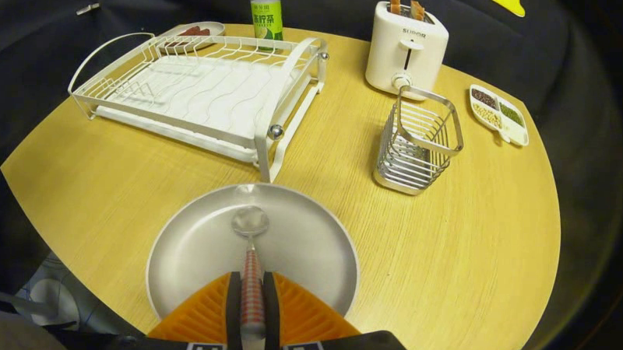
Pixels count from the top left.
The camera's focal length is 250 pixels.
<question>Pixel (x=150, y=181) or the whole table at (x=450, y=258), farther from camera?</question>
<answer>Looks like pixel (x=150, y=181).</answer>
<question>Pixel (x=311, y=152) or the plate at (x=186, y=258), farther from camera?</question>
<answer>Looks like pixel (x=311, y=152).</answer>
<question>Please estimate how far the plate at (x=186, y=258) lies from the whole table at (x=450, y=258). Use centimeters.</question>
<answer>27.3 centimeters</answer>
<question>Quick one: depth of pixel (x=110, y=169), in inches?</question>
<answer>Looks like 11.1 inches.</answer>
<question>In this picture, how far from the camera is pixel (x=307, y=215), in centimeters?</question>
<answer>Depth: 23.8 centimeters.</answer>
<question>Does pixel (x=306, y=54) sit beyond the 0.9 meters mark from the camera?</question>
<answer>no</answer>
